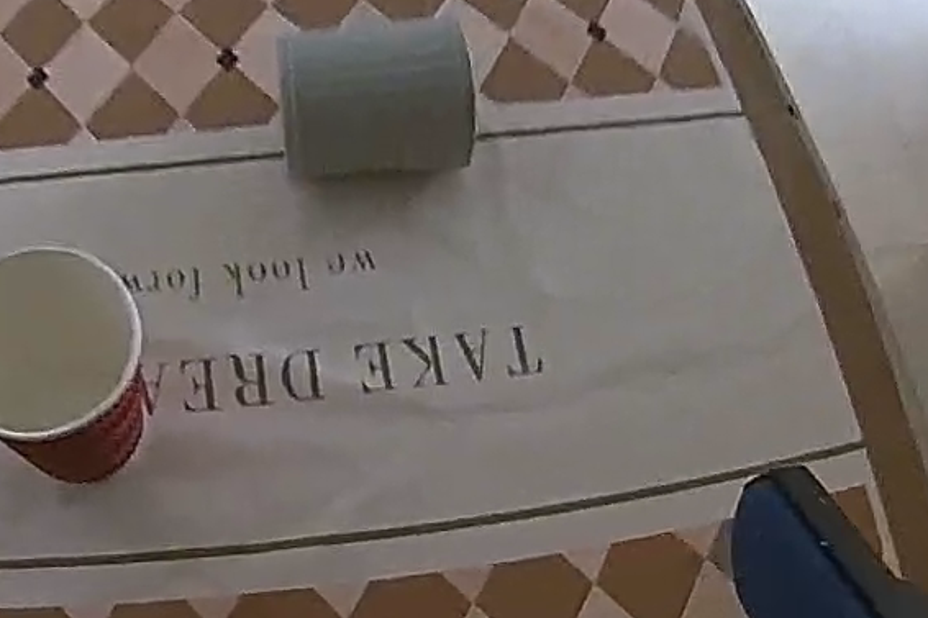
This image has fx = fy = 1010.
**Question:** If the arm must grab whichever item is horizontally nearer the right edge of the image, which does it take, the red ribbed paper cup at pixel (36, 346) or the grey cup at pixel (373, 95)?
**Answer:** The grey cup.

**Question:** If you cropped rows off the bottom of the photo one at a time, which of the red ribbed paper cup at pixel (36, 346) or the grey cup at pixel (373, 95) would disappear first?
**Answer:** The red ribbed paper cup.

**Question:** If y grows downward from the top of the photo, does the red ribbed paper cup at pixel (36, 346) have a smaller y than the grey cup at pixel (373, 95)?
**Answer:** No.

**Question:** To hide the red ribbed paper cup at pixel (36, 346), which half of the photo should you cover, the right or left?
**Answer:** Left.

